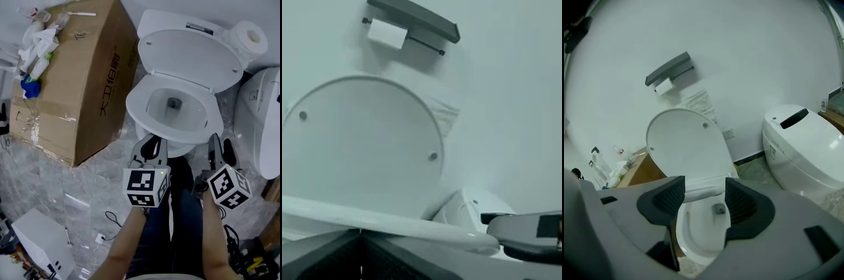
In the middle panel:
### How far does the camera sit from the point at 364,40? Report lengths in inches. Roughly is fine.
Around 19 in.

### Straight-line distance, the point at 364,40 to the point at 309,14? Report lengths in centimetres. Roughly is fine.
Approximately 19 cm.

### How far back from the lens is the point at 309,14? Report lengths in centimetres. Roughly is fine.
Around 39 cm.

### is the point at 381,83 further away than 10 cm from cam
yes

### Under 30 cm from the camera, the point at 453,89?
no

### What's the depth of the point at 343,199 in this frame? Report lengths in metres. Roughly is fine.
I'd say 0.34 m.

